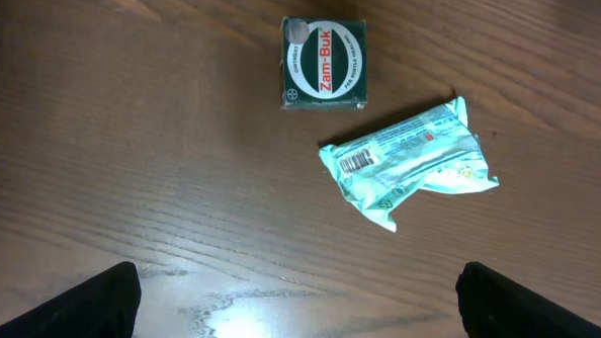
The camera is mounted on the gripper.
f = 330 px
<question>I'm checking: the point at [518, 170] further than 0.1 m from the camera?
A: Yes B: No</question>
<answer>A</answer>
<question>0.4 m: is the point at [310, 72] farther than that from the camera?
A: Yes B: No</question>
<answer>B</answer>
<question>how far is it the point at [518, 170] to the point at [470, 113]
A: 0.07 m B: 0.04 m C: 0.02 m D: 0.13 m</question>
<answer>A</answer>
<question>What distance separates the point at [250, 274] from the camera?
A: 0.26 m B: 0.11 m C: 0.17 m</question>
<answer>A</answer>
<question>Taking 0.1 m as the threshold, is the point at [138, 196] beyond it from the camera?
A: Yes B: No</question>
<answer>A</answer>
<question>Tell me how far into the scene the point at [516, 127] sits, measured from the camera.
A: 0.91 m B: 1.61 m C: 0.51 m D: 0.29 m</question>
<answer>D</answer>
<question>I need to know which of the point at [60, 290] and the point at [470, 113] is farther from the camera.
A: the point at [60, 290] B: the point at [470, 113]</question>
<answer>B</answer>
